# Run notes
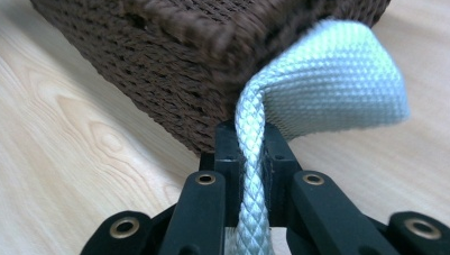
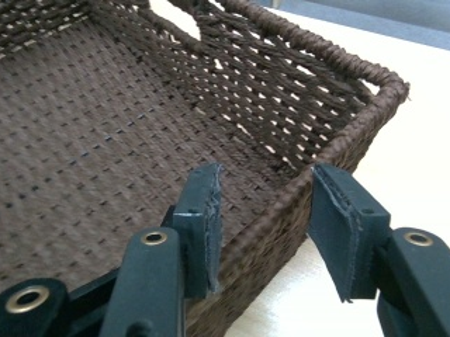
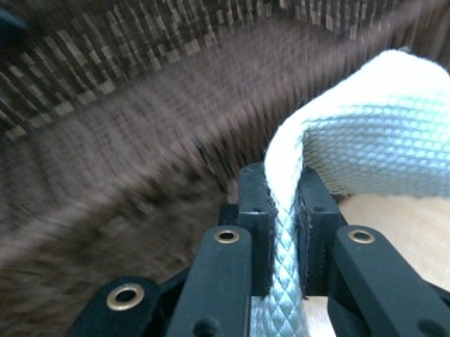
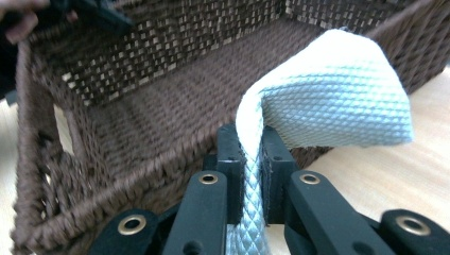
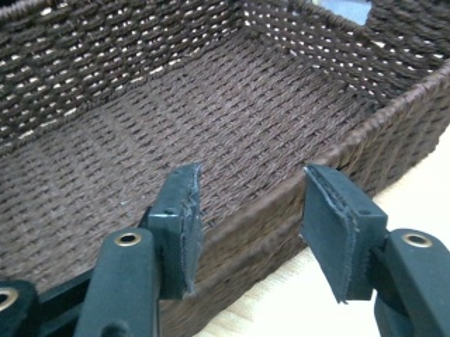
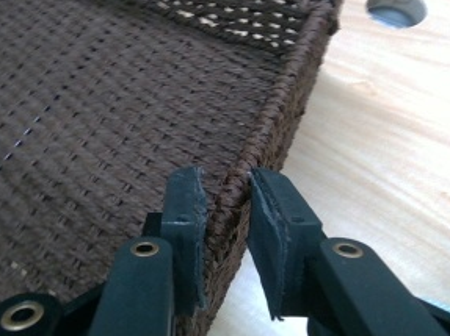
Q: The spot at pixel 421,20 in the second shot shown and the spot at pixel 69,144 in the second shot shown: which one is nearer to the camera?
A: The spot at pixel 69,144 in the second shot shown, it seems.
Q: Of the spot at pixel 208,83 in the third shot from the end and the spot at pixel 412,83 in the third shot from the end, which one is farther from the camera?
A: That's the spot at pixel 208,83 in the third shot from the end.
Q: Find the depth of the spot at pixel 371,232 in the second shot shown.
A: Its depth is about 68 mm.
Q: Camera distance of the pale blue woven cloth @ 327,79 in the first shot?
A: Maybe 96 mm.
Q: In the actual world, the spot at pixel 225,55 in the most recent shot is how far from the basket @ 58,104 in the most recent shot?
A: Around 129 mm, point to point.
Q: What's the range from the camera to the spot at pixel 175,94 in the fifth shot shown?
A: About 322 mm.
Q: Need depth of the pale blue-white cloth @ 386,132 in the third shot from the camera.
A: I'd say 88 mm.
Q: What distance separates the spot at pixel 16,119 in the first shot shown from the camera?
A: 231 mm or so.
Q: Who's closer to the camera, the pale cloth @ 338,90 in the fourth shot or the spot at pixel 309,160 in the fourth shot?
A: The pale cloth @ 338,90 in the fourth shot, I think.
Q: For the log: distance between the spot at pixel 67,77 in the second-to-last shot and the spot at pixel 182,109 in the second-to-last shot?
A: My estimate is 113 mm.
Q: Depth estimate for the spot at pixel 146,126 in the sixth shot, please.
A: It's about 231 mm away.
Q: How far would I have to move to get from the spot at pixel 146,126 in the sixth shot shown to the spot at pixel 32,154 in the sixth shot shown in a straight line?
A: Roughly 78 mm.
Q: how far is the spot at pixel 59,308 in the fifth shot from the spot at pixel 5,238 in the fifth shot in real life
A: Around 231 mm.
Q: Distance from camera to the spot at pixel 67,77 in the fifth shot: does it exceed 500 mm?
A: no
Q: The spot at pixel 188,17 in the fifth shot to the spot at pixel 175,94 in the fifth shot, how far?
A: Around 89 mm.
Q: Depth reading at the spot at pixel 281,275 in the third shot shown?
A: Its depth is about 80 mm.
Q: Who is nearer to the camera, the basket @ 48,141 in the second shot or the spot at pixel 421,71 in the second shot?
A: Looks like the basket @ 48,141 in the second shot.
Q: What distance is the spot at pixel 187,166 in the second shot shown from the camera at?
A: That's 249 mm.
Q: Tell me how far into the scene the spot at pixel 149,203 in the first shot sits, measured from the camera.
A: Around 177 mm.
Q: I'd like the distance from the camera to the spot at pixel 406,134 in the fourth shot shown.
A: Estimated at 90 mm.
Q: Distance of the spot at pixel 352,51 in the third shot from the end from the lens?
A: It's about 87 mm away.
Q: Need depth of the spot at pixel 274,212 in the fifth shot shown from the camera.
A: It's 139 mm away.
